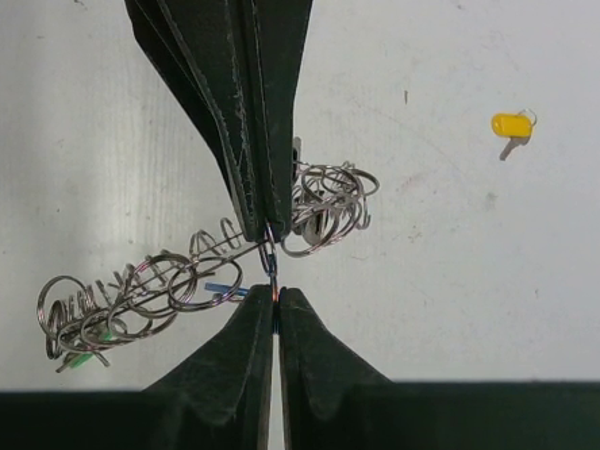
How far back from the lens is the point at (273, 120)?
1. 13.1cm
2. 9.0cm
1
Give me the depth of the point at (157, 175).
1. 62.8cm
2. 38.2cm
2
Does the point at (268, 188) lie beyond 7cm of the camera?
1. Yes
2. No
1
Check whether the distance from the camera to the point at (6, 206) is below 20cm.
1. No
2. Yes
1
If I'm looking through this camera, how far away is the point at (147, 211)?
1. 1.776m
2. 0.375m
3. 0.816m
2
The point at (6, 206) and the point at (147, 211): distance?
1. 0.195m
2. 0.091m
2
